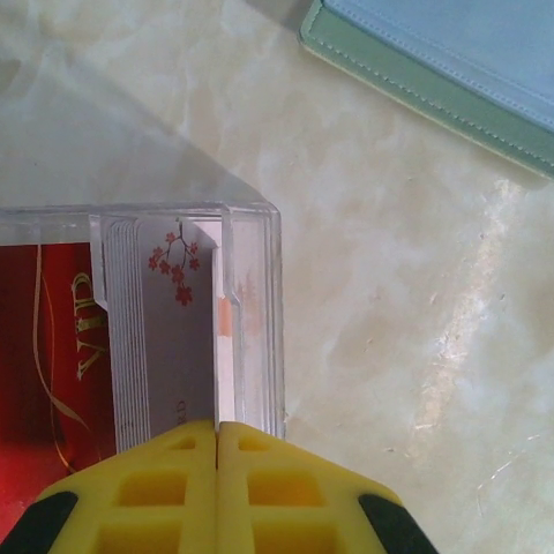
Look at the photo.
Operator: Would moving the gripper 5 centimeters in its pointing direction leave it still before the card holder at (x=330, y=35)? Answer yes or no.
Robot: Yes.
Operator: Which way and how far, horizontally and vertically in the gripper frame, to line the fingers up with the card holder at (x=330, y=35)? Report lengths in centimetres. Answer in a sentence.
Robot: Move the gripper 3.7 centimeters to the right and 7.9 centimeters up.
